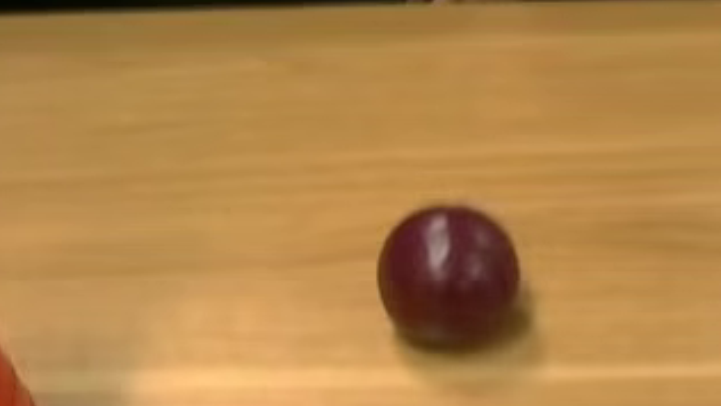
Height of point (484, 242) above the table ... 4.1 centimeters
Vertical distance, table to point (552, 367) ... 0.0 centimeters
